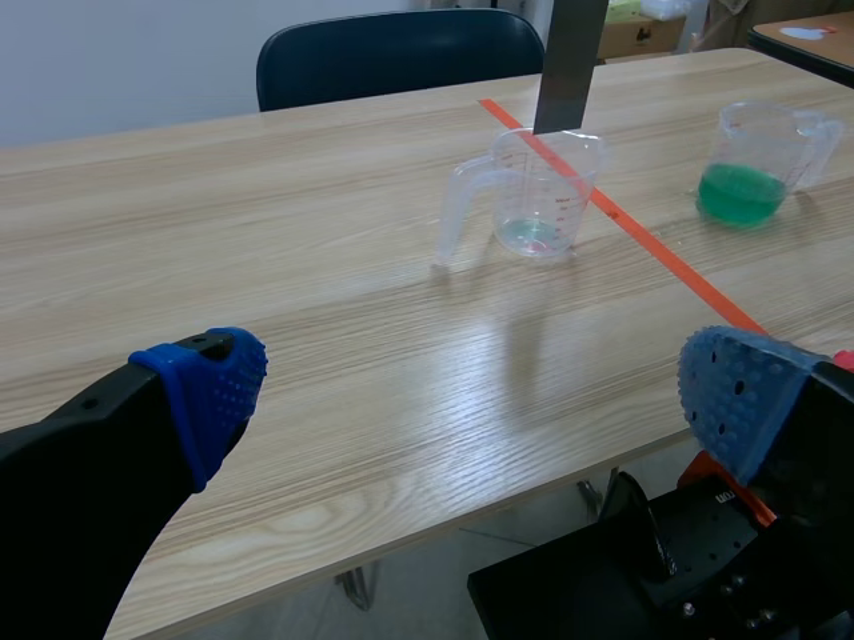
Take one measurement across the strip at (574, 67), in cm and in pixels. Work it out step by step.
True size ≈ 3.3 cm
Edge pixels: (544, 62), (592, 71)
Apparent size = √((592 − 544)² + (71 − 62)²) = 49 px
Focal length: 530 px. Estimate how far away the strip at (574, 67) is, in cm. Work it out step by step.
Distance from the camera = focal length × true size ÷ apparent size = 530 × 3.3 ÷ 49 = 35.7 cm
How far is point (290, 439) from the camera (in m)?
0.33
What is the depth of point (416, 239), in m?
0.48
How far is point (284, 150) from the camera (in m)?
0.60
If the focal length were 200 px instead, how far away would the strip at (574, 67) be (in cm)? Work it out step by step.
Distance from the camera = focal length × true size ÷ apparent size = 200 × 3.3 ÷ 49 = 13.5 cm
